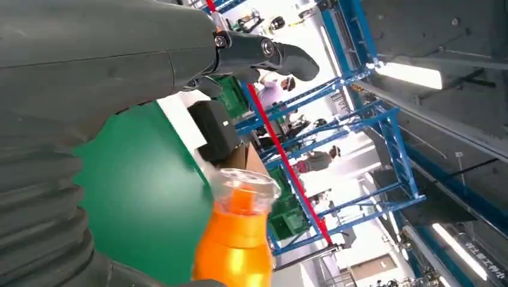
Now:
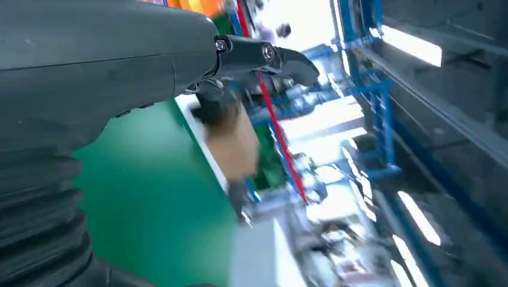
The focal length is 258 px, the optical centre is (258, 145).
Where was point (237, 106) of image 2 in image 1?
[246, 146]
